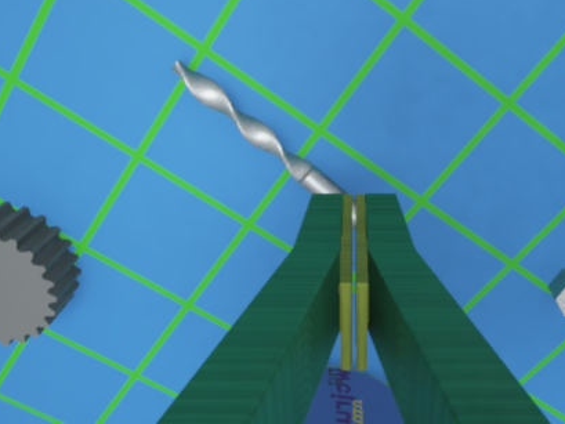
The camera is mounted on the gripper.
As shown by the wrist cam, the gripper reaches the spot at (10, 89) in aim by moving up.
The arm brings its fingertips to the drill bit at pixel (259, 134) by translating the gripper 0.031 m to the left, 0.010 m up and 0.044 m forward.
Laterally, the spot at (142, 166) lies away from the gripper tips by 0.074 m to the left.
In the gripper's forward direction, the gap from the tips to the spot at (142, 166) measures 0.049 m.
The left-right offset of the spot at (10, 89) with respect to the end effector is 0.112 m to the left.
